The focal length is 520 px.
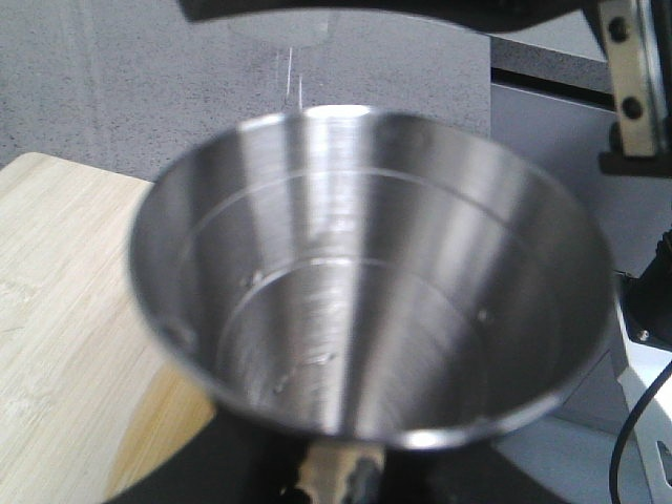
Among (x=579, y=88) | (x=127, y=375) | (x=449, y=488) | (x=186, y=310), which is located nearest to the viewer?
(x=449, y=488)

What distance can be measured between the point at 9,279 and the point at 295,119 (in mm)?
209

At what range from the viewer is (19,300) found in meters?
0.247

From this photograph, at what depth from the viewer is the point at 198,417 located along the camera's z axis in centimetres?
21.6

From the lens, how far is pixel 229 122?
42.8 centimetres

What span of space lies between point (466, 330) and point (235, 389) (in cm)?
5.8

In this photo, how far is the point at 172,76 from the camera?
47.2 cm

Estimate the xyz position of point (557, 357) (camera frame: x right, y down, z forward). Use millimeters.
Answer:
(42, 24, 99)

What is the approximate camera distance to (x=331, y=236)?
13.6 cm

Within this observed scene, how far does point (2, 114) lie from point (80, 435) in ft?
0.944

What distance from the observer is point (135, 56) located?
0.489 m

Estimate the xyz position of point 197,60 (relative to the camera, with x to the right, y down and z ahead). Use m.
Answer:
(-0.134, -0.165, 0.502)

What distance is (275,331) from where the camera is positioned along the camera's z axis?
13.5cm

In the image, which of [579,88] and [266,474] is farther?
[579,88]

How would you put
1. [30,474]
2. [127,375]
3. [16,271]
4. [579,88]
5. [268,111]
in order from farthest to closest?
[579,88]
[268,111]
[16,271]
[127,375]
[30,474]

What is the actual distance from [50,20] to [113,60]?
10.4cm

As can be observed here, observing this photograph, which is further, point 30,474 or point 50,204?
point 50,204

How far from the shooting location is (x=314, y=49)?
22.14 inches

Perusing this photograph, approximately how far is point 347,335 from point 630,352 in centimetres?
34.2

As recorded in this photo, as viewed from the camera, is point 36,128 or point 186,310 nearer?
point 186,310

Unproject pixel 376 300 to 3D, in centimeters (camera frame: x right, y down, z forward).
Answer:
(1.1, 1.9, 14.0)

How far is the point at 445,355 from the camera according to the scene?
0.433 feet

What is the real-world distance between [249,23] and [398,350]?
53.7 cm
